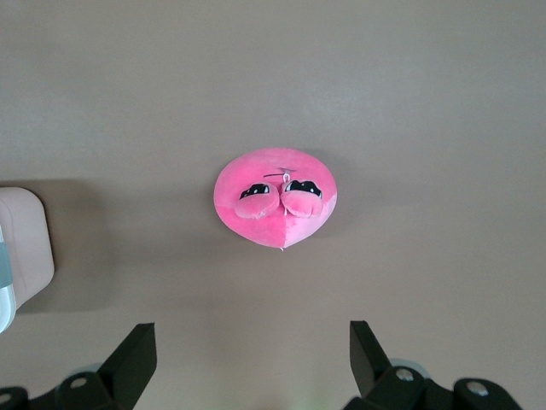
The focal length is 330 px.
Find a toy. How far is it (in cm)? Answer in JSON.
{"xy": [275, 205], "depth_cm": 40.6}
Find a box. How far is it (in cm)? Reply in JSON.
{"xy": [21, 248], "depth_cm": 51.9}
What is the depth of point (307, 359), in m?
0.651
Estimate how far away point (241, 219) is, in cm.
46.4
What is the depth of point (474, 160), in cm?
57.1
